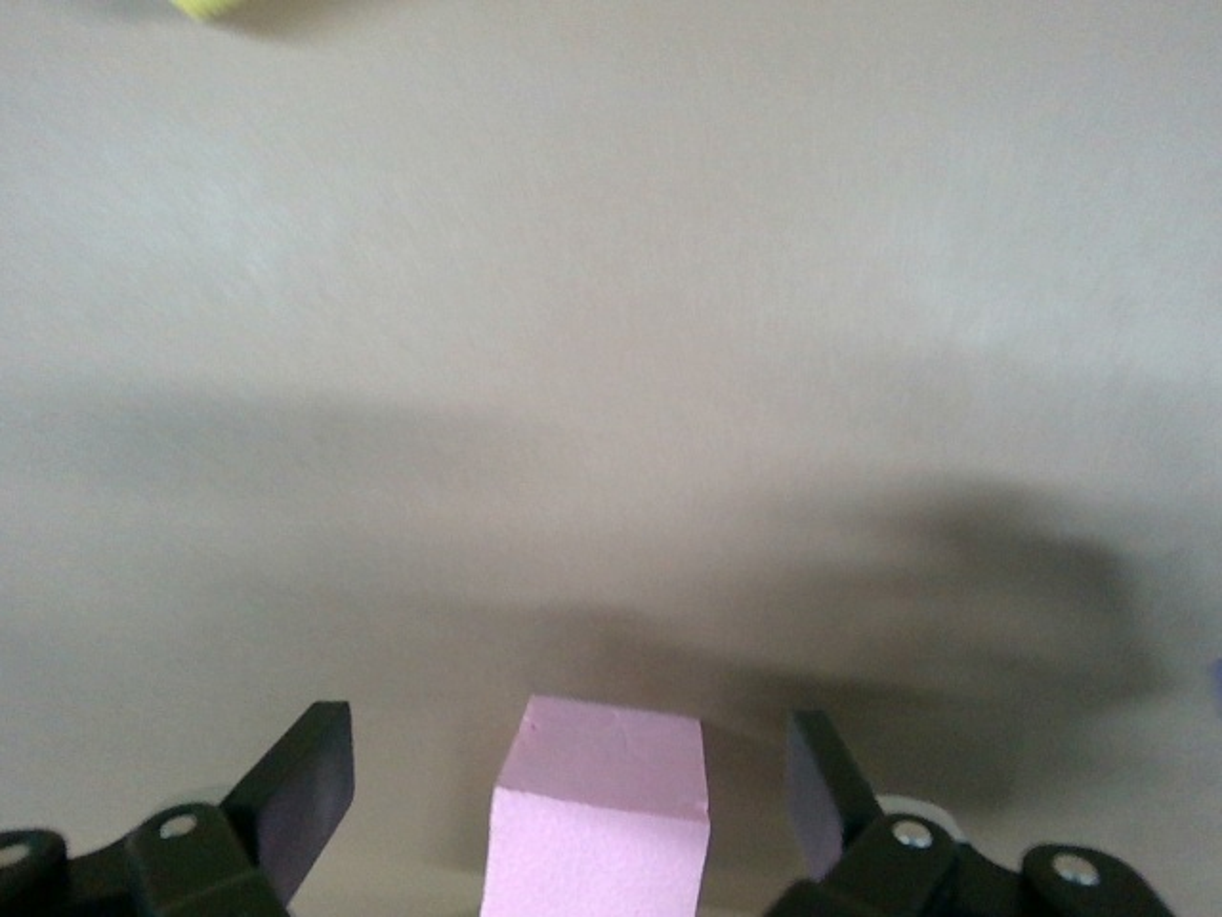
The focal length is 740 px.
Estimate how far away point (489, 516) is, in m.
0.254
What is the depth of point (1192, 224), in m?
0.229
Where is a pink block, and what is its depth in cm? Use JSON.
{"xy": [600, 801], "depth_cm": 20.1}
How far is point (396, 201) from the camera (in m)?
0.241
